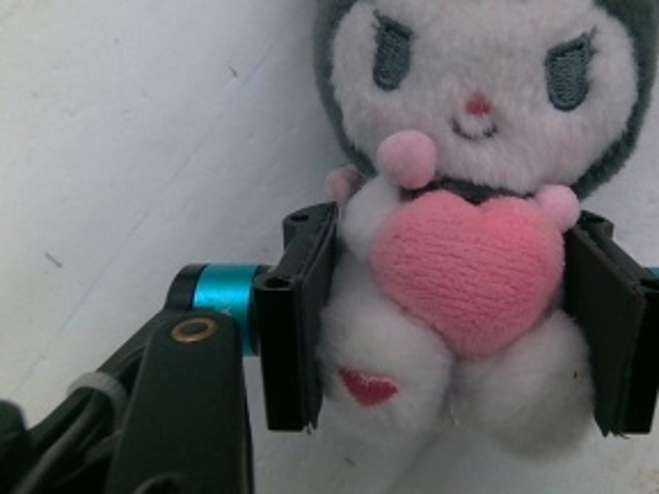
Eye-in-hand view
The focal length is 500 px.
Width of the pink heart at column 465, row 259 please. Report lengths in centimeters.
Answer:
2.6
